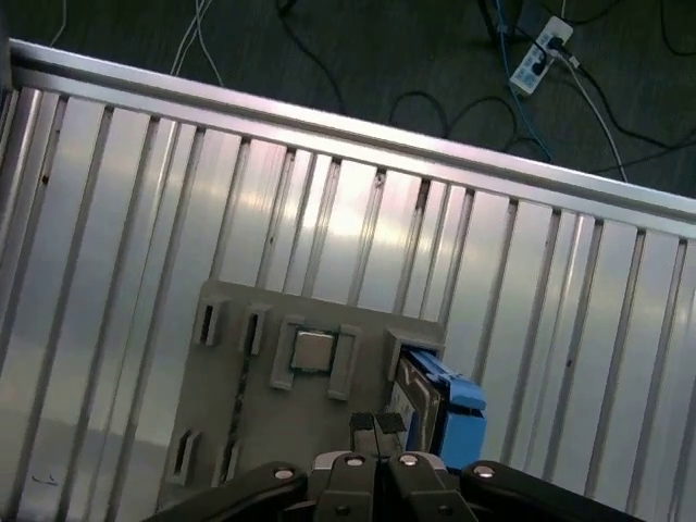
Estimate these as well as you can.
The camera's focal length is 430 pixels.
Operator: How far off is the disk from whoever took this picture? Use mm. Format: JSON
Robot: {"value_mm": 251}
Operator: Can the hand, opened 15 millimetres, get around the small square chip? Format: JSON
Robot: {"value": false}
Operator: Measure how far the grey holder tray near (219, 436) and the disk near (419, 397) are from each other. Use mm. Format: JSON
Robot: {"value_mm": 192}
